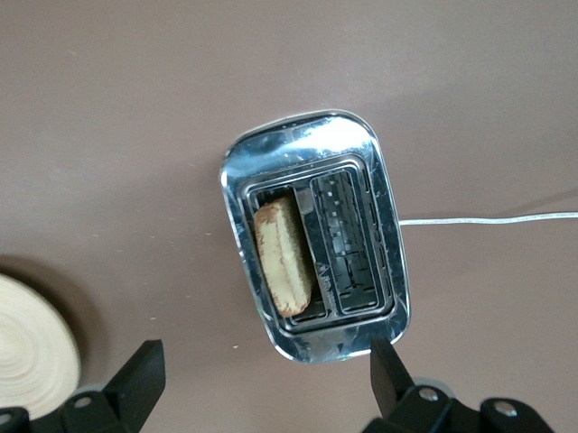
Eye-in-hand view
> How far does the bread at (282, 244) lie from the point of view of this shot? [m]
0.306 metres
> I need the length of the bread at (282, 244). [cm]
10.2 centimetres
